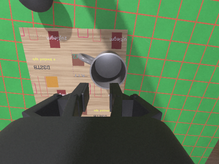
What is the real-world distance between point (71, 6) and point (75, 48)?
9.2 cm

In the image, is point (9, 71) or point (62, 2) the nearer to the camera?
point (62, 2)

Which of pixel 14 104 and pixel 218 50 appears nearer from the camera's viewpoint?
pixel 218 50

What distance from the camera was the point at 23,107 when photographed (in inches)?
13.44

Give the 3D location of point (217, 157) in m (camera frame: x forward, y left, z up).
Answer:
(1.703, -1.653, -1.160)

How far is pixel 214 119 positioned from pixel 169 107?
0.167 m

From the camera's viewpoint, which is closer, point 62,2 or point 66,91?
point 62,2

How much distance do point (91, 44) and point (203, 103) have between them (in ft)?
1.247

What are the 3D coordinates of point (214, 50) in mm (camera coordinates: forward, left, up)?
(292, -278, 83)

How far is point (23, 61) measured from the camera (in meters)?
0.295

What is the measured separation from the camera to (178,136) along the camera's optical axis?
0.387 meters

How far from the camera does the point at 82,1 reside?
0.253 m

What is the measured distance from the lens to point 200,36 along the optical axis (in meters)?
0.280

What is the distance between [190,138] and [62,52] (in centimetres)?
50.2

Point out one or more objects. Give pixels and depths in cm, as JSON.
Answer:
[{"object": "mug", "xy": [105, 68], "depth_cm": 29.8}]

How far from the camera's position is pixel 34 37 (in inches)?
10.76

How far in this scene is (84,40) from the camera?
0.911 ft

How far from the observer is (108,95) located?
0.328m
